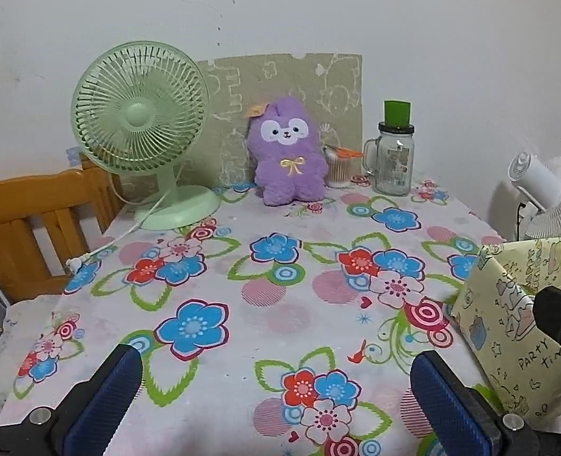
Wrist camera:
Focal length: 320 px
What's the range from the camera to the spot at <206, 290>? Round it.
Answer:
40cm
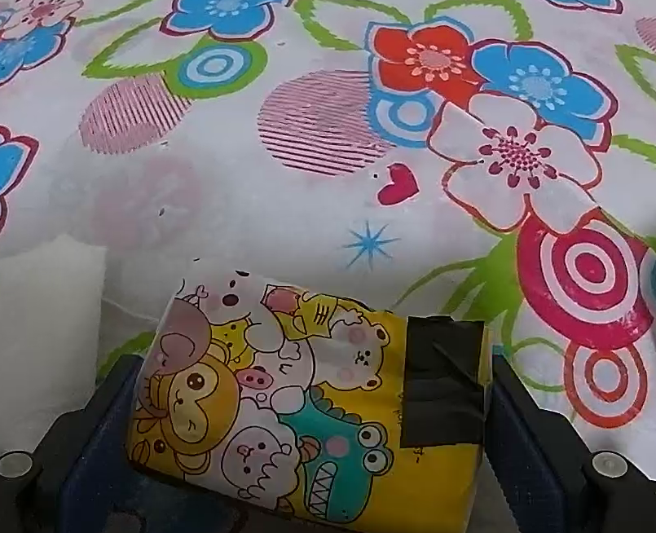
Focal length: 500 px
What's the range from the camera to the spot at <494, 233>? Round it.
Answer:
16cm
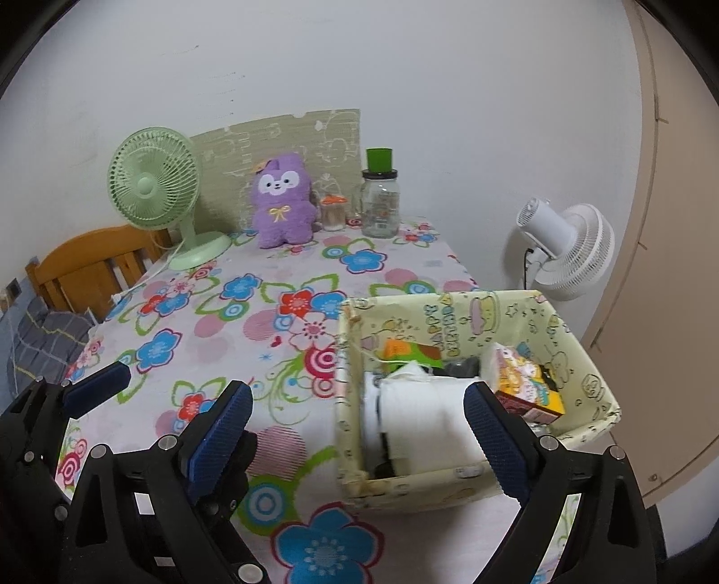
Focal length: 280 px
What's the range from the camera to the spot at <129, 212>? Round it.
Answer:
39cm
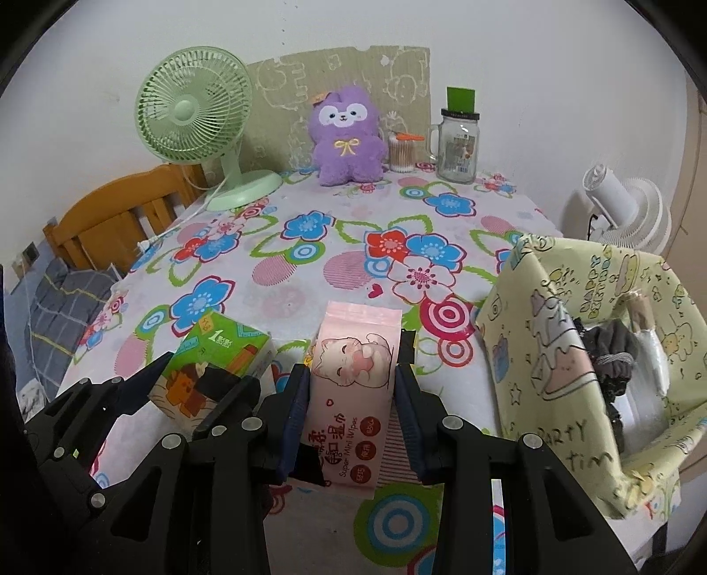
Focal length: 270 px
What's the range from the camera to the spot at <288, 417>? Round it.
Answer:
8cm
